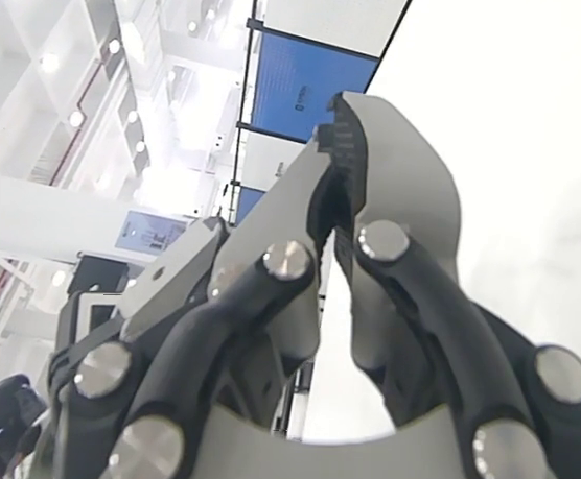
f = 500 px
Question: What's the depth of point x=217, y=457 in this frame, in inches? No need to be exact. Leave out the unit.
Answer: 3

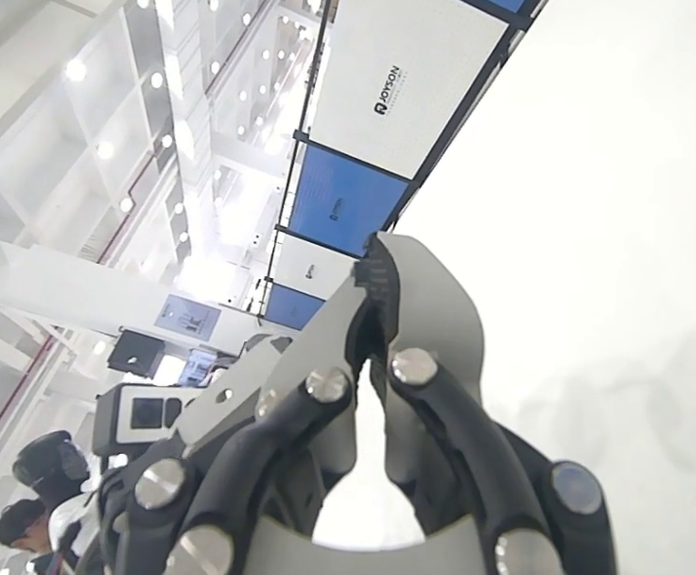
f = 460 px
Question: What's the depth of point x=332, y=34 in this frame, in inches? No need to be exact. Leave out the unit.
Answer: 94

